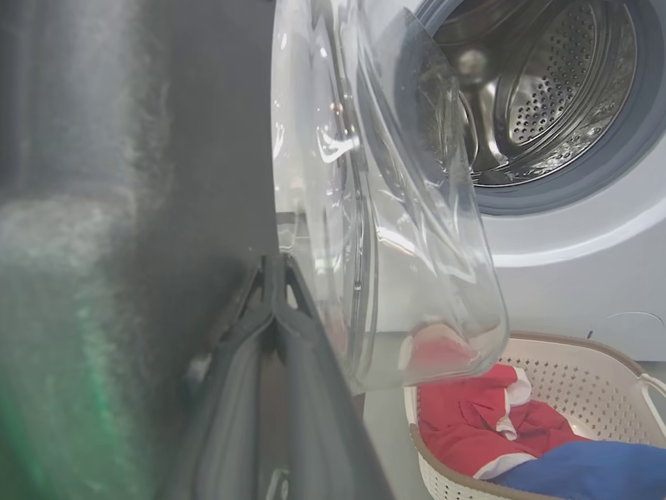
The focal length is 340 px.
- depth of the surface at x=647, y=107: 17.2 in
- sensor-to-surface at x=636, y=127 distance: 17.9 in
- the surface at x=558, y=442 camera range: 20.1 in
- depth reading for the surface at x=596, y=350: 20.5 in
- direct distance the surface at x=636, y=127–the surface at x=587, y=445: 15.2 in
